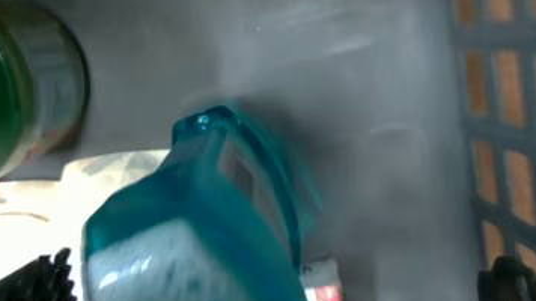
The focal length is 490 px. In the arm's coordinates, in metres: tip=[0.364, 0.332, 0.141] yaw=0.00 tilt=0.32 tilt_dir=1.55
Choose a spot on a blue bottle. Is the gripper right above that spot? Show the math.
Blue bottle: pixel (191, 238)
Spot straight below the gripper: (271, 152)
Offset right in the picture ≈ -0.013 m
Offset up in the picture ≈ 0.014 m (measured in the arm's xy plane; from this camera angle, the point appears below the landing spot)
Picture right, in the arm's axes = (cos(yaw), sin(yaw)) = (cos(0.00), sin(0.00)) = (1.000, 0.000)
Picture up, in the arm's axes = (-sin(yaw), cos(yaw)) = (0.000, 1.000)
Move = offset right · picture right + offset up · picture up = -0.013 · (1.000, 0.000) + 0.014 · (0.000, 1.000) = (-0.013, 0.014) m
Goal = tip + move = (0.364, 0.332) + (-0.013, 0.014) = (0.351, 0.346) m
Length of the move = √((-0.013)² + 0.014²) = 0.019 m
Lined up (within 0.02 m)? 0.019 < 0.02, so yes
